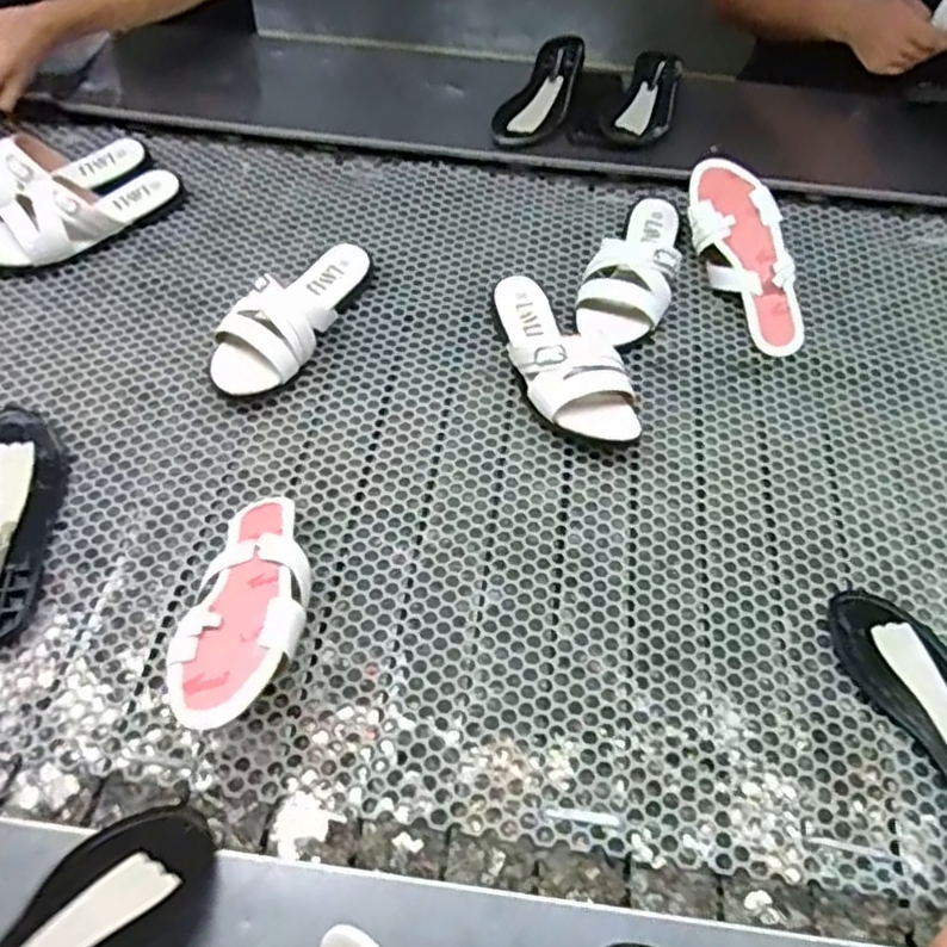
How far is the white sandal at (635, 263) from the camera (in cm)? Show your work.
Edge pixels: (662, 198), (606, 341)
Real span ≈ 17.6 cm
Span in the image = √((662 − 606)² + (341 − 198)²) = 154 px
Focal length ≈ 800 px
Depth = focal length × real span ÷ span in the image = 800 × 17.6 ÷ 154 = 91.4 cm
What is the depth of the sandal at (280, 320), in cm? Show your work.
Edge pixels: (341, 243), (224, 393)
Real span ≈ 20.1 cm
Span in the image = √((341 − 224)² + (393 − 243)²) = 190 px
Depth = focal length × real span ÷ span in the image = 800 × 20.1 ÷ 190 = 84.6 cm
